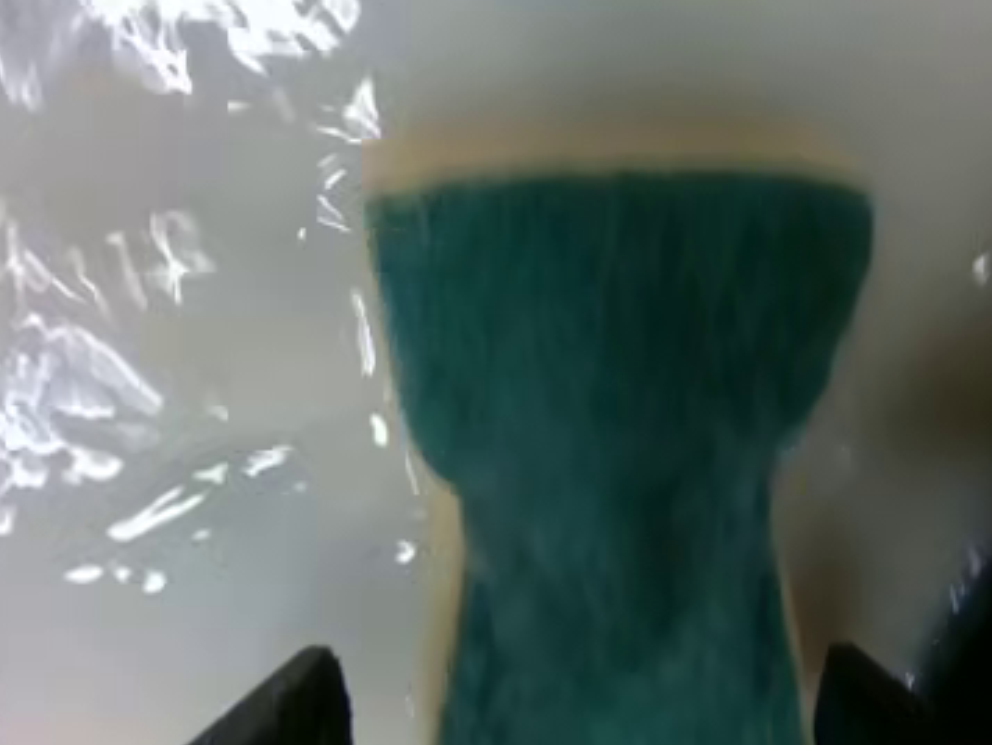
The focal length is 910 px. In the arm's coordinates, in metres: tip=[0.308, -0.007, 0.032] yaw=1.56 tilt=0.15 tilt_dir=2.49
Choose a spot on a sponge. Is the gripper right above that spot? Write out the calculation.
Sponge: pixel (623, 273)
Where the gripper would land: (569, 623)
Gap right in the picture ≈ 0.007 m
Gap up in the picture ≈ 0.041 m
Picture right, in the arm's axes = (cos(yaw), sin(yaw)) = (cos(1.56), sin(1.56)) = (0.011, 1.000)
Picture up, in the arm's axes = (-sin(yaw), cos(yaw)) = (-1.000, 0.011)
Move = gap right × picture right + gap up × picture up = 0.007 × (0.011, 1.000) + 0.041 × (-1.000, 0.011) = (-0.041, 0.007) m
Goal = tip + move = (0.308, -0.007) + (-0.041, 0.007) = (0.267, 0.000) m
Distance to move = √((-0.041)² + 0.007²) = 0.042 m
Lined up (within 0.02 m)? 0.042 ≥ 0.02, so no
